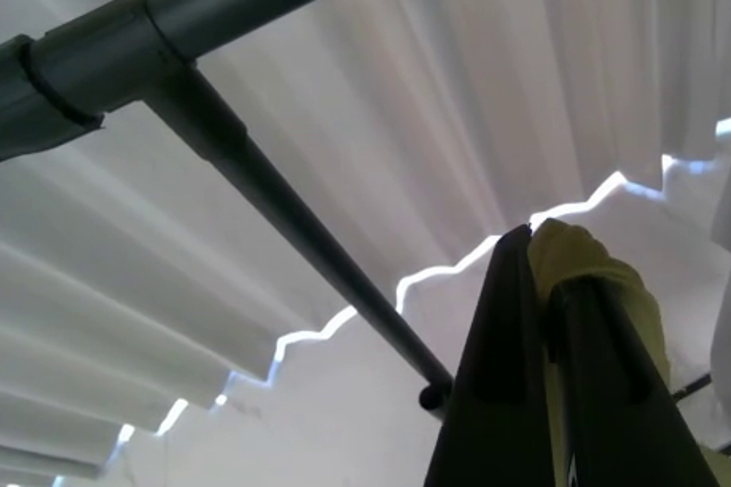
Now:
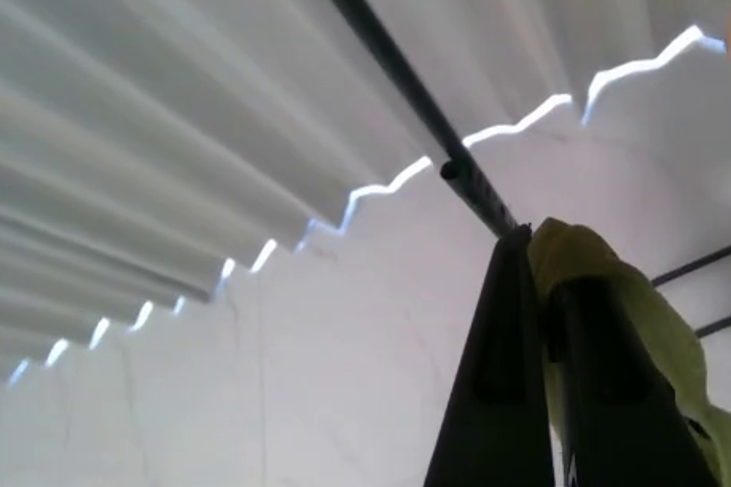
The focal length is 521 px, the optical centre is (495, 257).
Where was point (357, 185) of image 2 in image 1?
[285, 331]
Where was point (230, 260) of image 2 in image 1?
[128, 425]
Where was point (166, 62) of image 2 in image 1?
[72, 227]
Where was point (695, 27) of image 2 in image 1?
[618, 173]
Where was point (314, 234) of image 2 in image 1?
[235, 388]
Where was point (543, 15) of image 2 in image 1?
[481, 167]
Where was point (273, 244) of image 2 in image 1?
[183, 404]
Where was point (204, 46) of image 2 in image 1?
[120, 209]
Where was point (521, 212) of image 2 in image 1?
hidden
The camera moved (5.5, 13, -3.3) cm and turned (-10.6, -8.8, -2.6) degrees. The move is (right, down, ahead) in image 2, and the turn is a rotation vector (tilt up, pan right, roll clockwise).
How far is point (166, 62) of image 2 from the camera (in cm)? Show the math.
Same point in image 1: (72, 227)
Lens distortion: too large to triangulate
Depth by eye: about 104.6 cm
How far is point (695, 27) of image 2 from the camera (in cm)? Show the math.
Same point in image 1: (618, 173)
Lens distortion: small
Corrected for the turn = (618, 173) rotated by (10.6, 8.8, 2.6) degrees = (722, 71)
Disparity in y = 71 - 27 = 44 px
Pixels from centre = 71 - 257 = -186 px
Depth = (focal length * move down - pixels from centre * move ahead) / disparity = (521 * 13 - (-186) * (-3.3)) / 44 = (6773 - 613.8) / 44 = 6159.2 / 44 = 140.0 cm
